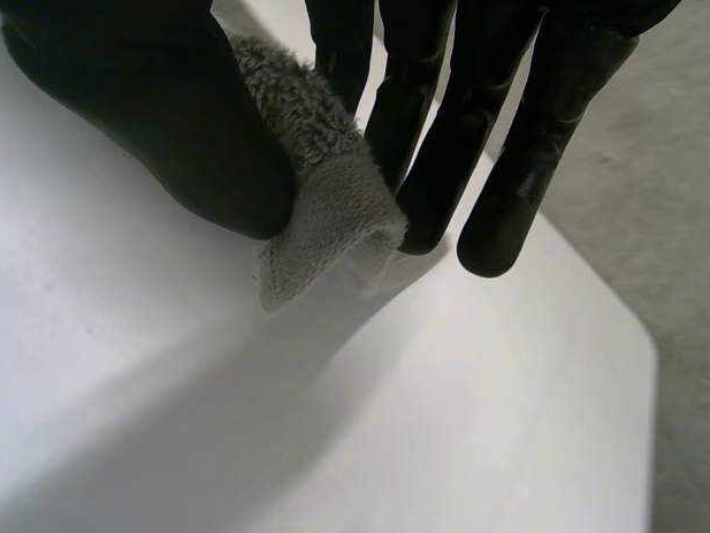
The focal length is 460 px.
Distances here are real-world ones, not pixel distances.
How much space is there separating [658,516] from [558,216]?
520mm

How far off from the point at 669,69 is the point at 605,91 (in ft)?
0.217

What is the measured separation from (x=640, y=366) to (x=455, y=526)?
1.351 ft

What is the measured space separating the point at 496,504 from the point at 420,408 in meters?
0.078

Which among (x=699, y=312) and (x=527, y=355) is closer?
(x=527, y=355)

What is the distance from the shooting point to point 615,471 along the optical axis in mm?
397

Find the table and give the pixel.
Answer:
[331, 429]

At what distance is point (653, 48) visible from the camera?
531 mm

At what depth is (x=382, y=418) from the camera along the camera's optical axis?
0.282 metres

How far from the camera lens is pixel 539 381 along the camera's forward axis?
40.3cm

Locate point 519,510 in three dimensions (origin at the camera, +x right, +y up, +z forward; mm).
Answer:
(110, -163, 302)

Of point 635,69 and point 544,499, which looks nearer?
point 544,499

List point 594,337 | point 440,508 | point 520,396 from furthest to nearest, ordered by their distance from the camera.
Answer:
point 594,337 → point 520,396 → point 440,508

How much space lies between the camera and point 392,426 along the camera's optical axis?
0.927ft

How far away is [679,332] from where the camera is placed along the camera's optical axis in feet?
2.032

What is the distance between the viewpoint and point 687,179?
556 mm

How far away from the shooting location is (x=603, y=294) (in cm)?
62.0

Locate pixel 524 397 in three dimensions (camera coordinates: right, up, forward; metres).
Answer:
(0.140, -0.109, 0.376)

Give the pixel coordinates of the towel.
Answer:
[325,212]
